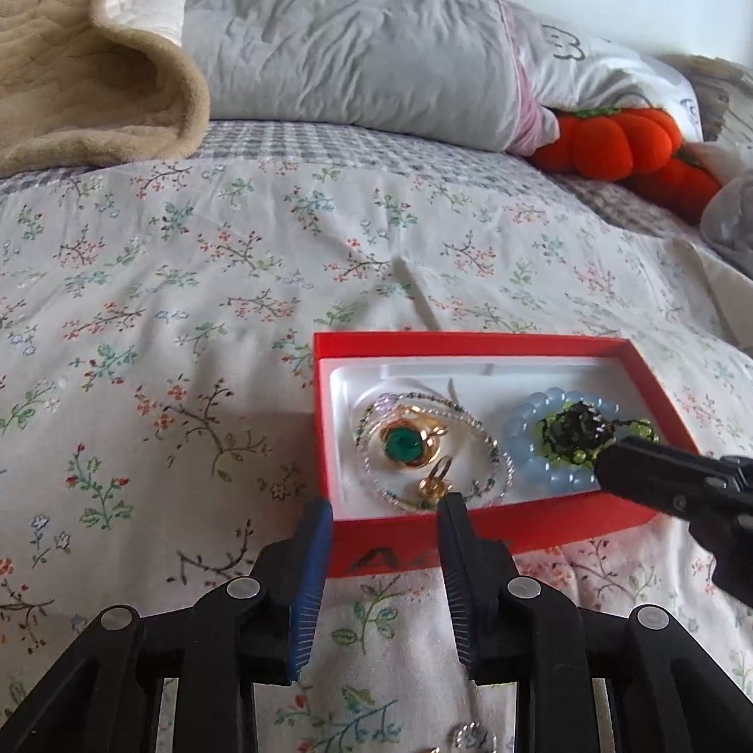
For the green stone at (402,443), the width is 0.6 in.
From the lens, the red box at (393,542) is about 5.7 in away.
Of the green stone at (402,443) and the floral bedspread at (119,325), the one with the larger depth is the floral bedspread.
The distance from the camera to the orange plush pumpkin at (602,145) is 24.8 in.
